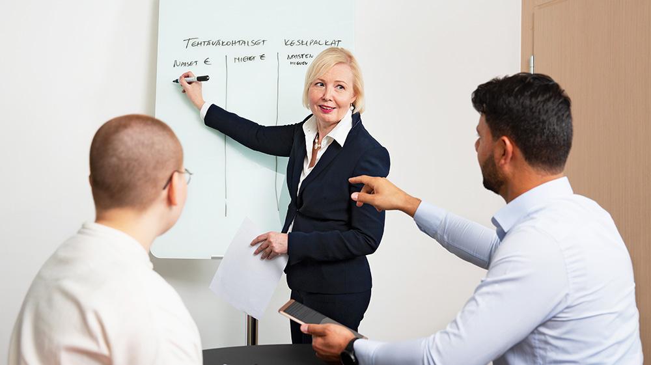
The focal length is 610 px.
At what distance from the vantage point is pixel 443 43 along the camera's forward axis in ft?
10.8

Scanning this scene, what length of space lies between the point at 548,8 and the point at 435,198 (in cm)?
112

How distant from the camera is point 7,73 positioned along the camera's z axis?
254cm

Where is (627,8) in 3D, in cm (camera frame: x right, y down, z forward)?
(129, -75, 262)

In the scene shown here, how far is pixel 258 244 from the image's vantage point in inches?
81.3

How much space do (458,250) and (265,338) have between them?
1.53 m

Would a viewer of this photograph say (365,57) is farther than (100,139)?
Yes

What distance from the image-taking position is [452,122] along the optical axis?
3.30m

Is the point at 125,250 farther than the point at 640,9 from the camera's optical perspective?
No

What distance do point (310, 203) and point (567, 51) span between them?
5.43 ft

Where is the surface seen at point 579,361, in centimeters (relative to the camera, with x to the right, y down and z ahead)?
(49, 35, 119)

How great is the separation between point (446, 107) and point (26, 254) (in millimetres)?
2155

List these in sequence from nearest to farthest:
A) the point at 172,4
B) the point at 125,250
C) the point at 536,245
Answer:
1. the point at 125,250
2. the point at 536,245
3. the point at 172,4

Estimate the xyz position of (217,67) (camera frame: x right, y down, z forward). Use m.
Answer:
(-0.45, -0.47, 2.52)

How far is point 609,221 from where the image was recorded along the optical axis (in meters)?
1.30

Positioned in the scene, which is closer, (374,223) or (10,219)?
(374,223)

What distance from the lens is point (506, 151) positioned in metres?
1.33

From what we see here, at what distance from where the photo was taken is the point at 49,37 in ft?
8.46

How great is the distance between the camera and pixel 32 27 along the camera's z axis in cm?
256

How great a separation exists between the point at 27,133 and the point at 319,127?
1.29 metres

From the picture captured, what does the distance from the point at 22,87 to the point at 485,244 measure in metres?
2.01

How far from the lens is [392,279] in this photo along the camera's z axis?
10.6 feet

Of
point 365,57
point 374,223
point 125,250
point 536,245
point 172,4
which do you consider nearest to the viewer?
point 125,250
